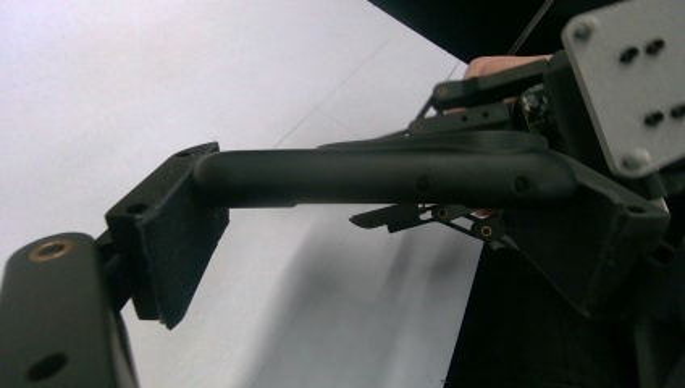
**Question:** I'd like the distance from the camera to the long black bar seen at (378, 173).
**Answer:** around 7.9 cm

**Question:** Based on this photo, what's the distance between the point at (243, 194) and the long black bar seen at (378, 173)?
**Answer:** around 3.2 cm

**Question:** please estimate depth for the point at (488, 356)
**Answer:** around 25.8 cm

